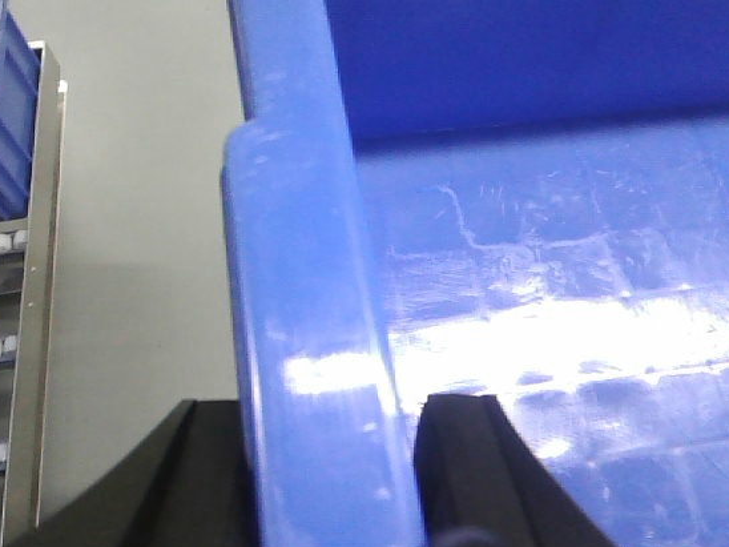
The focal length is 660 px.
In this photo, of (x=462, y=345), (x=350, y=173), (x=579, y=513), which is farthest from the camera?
(x=462, y=345)

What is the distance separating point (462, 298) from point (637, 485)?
99 mm

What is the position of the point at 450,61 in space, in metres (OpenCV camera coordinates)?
(0.035, -0.087, 0.270)

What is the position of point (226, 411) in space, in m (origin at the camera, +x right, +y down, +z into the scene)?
(-0.021, 0.021, 0.102)

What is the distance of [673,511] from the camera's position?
0.893 feet

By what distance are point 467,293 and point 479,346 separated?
2.6 centimetres

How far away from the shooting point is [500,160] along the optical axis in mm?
306

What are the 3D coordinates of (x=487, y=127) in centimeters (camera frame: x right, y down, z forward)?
(5.7, -6.9, 31.0)

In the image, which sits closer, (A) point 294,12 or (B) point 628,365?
(A) point 294,12

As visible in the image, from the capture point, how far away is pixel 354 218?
114 millimetres

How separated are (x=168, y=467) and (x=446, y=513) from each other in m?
0.04

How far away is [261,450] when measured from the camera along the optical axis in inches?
3.56

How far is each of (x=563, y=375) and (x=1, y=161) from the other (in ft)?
2.88

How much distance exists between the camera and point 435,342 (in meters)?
0.28

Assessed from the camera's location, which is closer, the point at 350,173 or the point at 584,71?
the point at 350,173

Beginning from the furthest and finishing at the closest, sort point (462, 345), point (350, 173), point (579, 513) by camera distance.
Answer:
point (462, 345) > point (350, 173) > point (579, 513)

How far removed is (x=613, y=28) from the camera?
0.911 ft

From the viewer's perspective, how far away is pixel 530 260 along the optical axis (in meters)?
0.29

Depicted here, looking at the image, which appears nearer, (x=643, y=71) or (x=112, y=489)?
(x=112, y=489)

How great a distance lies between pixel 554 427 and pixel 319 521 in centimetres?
19.9

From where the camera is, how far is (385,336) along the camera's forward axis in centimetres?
10.2

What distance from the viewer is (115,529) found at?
7.4 centimetres

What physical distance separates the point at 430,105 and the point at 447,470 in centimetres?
22.8
